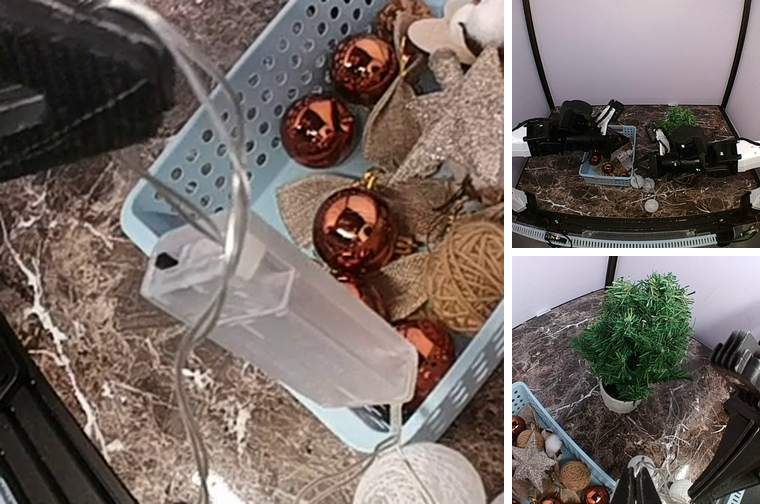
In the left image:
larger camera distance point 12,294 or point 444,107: point 12,294
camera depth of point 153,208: 34.0 centimetres
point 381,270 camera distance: 32.3 centimetres
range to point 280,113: 37.1 centimetres
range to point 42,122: 7.5 centimetres
